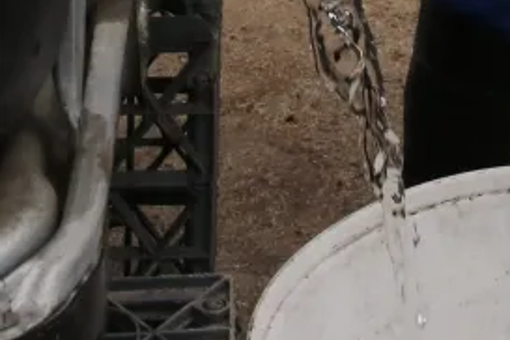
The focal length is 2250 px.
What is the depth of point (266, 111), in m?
2.96
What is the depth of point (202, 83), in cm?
234.9
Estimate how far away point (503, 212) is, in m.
1.99
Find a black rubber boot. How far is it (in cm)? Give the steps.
Position in the image: (464, 96)
Edge pixels: (451, 174), (475, 21)
Apparent size = √((475 - 451)² + (174 - 21)²) = 155 px
Real size ≈ 16.8 cm
Depth = focal length · real size / apparent size = 2250 · 16.8 / 155 = 243.9 cm
